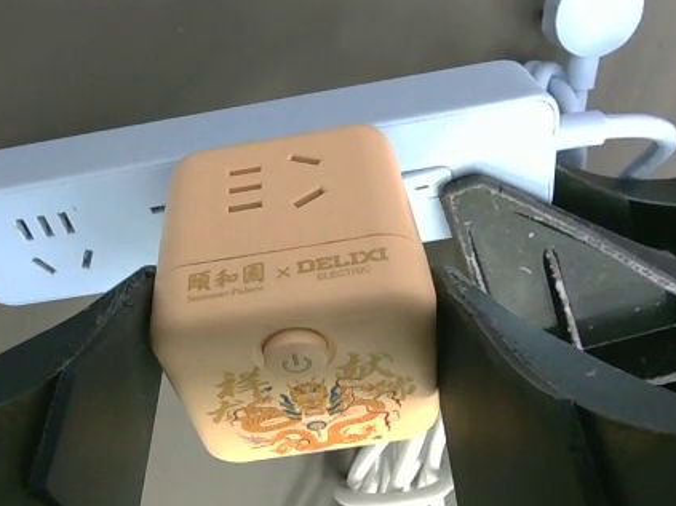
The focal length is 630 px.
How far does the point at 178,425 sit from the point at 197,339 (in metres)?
0.16

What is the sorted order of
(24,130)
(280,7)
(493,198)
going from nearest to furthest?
(493,198) → (24,130) → (280,7)

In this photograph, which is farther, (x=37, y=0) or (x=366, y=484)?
(x=366, y=484)

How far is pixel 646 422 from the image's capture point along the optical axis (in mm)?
64

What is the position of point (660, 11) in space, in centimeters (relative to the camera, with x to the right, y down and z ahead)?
(15.7, -11.8, 30.5)

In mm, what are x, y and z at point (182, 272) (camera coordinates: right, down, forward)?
(-31, 4, 124)

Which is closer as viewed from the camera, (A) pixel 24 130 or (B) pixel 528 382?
(B) pixel 528 382

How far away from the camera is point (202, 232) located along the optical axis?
131 millimetres

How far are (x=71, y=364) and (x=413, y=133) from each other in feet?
0.34

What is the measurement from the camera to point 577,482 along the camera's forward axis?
2.86 inches

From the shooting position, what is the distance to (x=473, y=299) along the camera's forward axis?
124mm

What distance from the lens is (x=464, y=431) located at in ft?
0.39

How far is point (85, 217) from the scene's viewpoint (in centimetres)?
16.9

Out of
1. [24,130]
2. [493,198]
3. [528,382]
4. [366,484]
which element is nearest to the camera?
[528,382]

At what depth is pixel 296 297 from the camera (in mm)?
118

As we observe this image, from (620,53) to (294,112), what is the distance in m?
0.21

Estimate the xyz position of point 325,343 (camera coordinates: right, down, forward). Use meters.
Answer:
(-0.003, 0.017, 0.123)

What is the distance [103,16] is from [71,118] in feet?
0.12

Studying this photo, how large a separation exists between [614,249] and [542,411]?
104 mm

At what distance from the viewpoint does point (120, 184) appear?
16.4 cm

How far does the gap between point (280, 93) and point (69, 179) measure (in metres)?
0.09

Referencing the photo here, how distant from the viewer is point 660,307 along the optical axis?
0.18 m

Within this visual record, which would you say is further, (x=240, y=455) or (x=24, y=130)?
(x=24, y=130)
